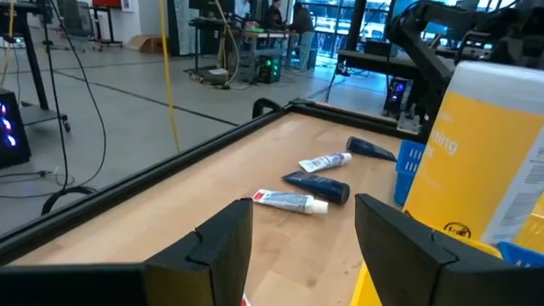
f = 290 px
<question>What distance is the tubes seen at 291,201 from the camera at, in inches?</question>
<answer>14.8 in</answer>
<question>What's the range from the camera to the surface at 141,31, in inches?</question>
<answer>231.5 in</answer>
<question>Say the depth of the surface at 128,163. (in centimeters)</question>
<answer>211.2 cm</answer>
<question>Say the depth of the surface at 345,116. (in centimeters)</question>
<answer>76.6 cm</answer>
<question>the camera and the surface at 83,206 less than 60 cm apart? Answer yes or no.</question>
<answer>yes</answer>
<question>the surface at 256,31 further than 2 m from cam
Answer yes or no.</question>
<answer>yes</answer>
